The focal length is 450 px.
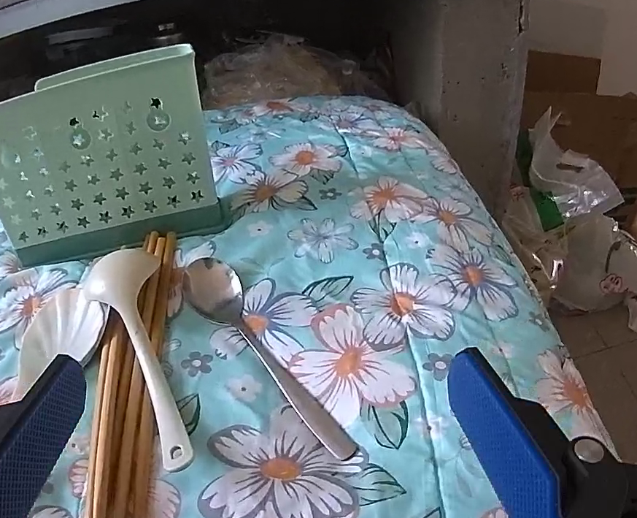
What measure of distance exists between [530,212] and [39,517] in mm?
791

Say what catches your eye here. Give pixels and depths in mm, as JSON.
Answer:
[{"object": "white ladle", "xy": [141, 334], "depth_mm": 242}, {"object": "green utensil holder", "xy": [94, 181], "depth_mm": 304}, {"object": "metal spoon", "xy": [215, 288], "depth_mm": 289}]

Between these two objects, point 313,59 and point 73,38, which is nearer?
point 313,59

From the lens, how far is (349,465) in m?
0.20

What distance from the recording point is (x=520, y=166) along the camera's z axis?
75.5 centimetres

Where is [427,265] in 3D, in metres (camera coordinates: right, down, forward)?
(0.071, 0.005, 0.288)

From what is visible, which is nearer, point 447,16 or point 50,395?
point 50,395

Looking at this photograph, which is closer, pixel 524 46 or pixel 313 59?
pixel 524 46

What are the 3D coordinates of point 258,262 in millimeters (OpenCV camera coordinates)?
(-41, 3, 308)

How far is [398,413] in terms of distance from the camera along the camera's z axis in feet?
0.71

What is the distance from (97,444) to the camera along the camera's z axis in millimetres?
196

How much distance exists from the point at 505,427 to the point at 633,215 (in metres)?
1.25

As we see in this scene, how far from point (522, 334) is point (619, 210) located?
1.01 m

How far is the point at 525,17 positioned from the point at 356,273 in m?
0.46

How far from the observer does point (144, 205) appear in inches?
12.85

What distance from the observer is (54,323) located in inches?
10.71

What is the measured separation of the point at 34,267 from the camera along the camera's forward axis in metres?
0.32

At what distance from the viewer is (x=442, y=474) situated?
0.19 metres
